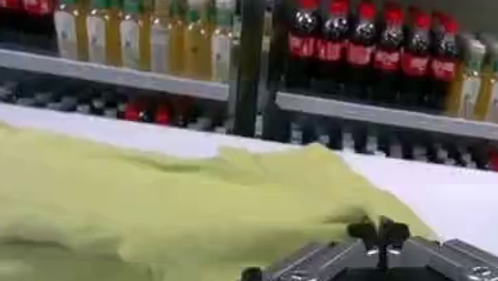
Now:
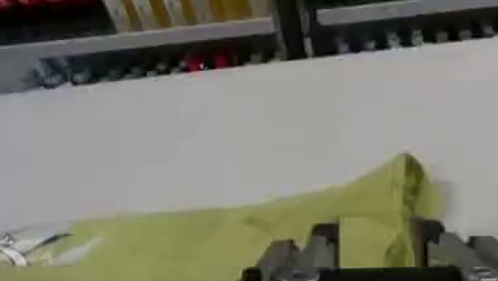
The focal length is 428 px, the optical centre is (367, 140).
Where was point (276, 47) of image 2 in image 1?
[225, 116]
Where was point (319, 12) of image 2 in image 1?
[280, 94]
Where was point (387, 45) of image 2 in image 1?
[341, 144]
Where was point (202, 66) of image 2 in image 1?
[142, 115]
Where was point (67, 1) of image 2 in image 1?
[13, 11]
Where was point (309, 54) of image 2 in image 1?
[258, 132]
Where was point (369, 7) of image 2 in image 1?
[331, 102]
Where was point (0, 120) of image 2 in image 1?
out of view
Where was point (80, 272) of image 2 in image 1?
out of view
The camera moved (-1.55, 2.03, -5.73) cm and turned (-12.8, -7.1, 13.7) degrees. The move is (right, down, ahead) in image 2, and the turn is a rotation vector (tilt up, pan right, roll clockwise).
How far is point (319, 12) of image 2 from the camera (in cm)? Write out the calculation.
Same point in image 1: (280, 94)
Lens distortion: small
Without the rotation = (280, 94) rotated by (12.8, 7.1, -13.7) degrees = (311, 13)
Parallax in x = 311 - 319 = -8 px, too small to triangulate
Depth by eye ~ 107.6 cm
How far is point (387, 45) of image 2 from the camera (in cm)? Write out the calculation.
Same point in image 1: (341, 144)
Lens distortion: small
Without the rotation = (341, 144) rotated by (12.8, 7.1, -13.7) degrees = (384, 48)
Parallax in x = 384 - 387 = -3 px, too small to triangulate
Depth by eye ~ 123.2 cm
